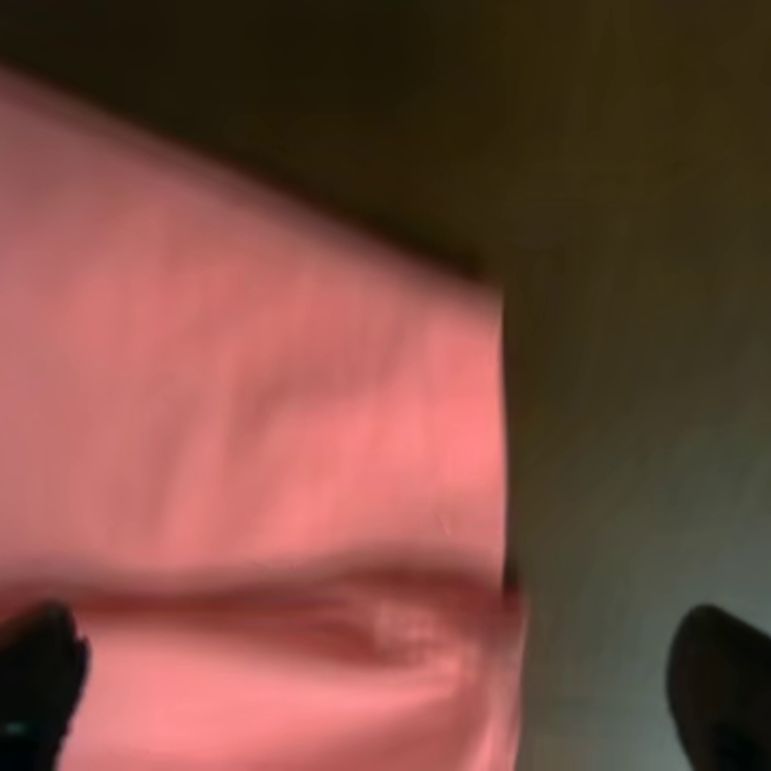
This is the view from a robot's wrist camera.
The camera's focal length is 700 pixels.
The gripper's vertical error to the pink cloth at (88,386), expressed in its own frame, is 2.5 cm down.
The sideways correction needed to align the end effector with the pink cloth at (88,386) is 9.5 cm left.
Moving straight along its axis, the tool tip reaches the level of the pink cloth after 13.5 cm.
